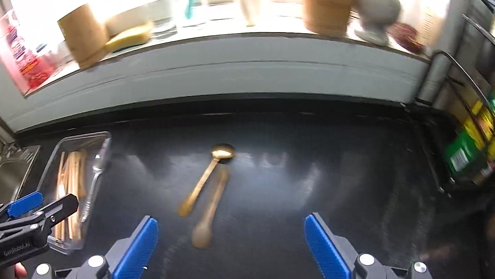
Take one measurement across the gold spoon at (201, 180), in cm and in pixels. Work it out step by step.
True size ≈ 15.3 cm
Opposite edges: (178, 210), (229, 144)
Apparent size = √((229 - 178)² + (210 - 144)²) = 83 px
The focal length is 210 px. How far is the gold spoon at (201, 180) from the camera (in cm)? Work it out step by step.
Depth = focal length · true size / apparent size = 210 · 15.3 / 83 = 38.7 cm
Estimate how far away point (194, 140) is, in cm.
41.4
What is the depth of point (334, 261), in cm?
7.7
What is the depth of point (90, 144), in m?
0.42
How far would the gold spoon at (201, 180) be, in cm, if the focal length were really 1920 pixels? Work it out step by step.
Depth = focal length · true size / apparent size = 1920 · 15.3 / 83 = 353.9 cm
